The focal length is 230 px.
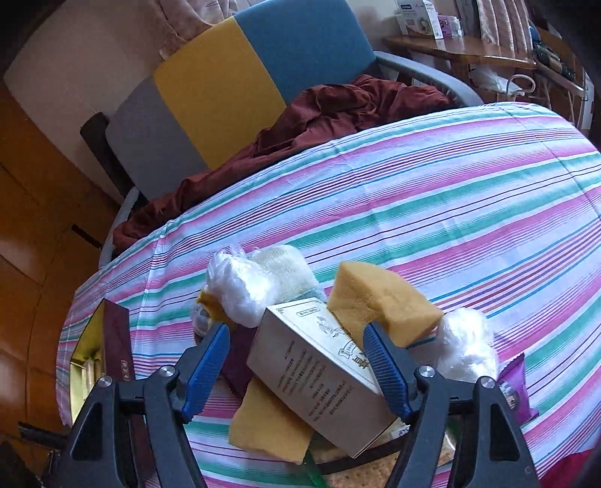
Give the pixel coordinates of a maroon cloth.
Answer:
(337,113)

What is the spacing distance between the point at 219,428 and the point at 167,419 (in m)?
0.194

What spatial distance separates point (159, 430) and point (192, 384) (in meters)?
0.025

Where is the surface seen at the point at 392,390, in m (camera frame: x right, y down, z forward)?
(0.038, 0.052, 0.075)

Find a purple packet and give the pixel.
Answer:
(520,390)

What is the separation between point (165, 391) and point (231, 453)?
191 millimetres

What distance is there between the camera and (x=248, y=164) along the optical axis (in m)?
0.375

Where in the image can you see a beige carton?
(311,375)

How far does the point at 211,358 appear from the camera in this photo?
0.291ft

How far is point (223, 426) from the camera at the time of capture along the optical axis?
185 millimetres

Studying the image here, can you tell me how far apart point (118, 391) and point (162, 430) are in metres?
0.034

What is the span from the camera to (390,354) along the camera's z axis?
86 millimetres

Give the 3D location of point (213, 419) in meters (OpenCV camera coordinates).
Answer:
(-0.088, 0.170, 0.191)

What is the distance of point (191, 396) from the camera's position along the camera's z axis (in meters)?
0.064

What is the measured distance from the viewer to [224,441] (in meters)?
0.177

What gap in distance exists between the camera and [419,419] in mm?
50

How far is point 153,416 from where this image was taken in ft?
0.155
